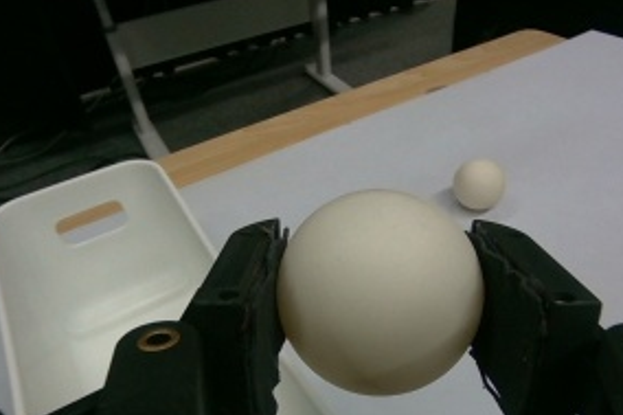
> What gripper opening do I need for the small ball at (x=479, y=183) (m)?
about 0.036 m
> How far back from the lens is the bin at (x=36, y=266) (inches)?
about 11.4 in
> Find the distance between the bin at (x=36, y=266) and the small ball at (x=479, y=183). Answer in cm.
about 30.7 cm
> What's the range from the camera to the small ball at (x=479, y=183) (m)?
about 0.359 m
